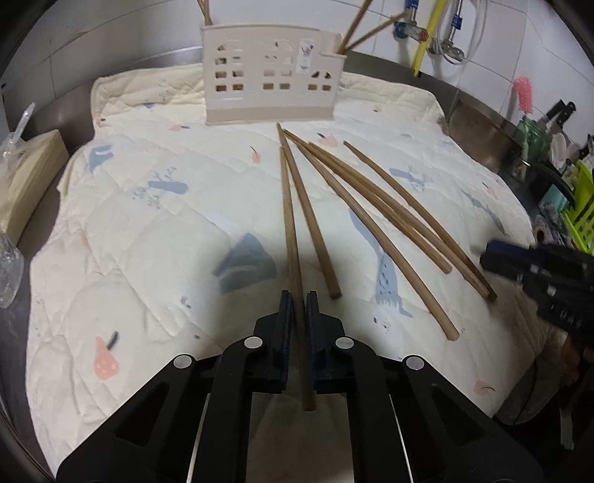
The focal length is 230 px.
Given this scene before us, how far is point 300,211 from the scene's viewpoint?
0.18 meters

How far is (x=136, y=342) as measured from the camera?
0.10 m

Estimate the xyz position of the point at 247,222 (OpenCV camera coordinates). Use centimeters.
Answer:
(-3.8, -1.3, 16.6)

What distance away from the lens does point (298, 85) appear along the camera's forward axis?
0.835ft

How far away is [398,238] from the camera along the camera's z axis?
0.17 m

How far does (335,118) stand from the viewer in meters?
0.32

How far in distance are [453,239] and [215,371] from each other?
0.21 meters

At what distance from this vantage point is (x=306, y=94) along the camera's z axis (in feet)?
0.88

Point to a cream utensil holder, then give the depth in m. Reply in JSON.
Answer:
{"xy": [271, 77], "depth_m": 0.237}

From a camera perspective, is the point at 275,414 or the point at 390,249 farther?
the point at 390,249

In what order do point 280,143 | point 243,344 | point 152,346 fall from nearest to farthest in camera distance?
1. point 243,344
2. point 152,346
3. point 280,143

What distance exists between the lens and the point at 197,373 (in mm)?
62

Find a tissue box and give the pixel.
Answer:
(26, 178)

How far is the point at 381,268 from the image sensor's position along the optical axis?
15.2 cm

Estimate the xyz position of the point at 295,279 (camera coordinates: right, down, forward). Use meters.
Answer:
(-0.002, 0.024, 0.138)

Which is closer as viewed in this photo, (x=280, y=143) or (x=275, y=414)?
(x=275, y=414)

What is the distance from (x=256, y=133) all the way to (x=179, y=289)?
21.2 cm

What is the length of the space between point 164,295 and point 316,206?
131 millimetres

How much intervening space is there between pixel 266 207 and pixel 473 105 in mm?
643

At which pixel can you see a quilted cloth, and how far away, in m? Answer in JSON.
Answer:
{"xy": [147, 230], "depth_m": 0.149}
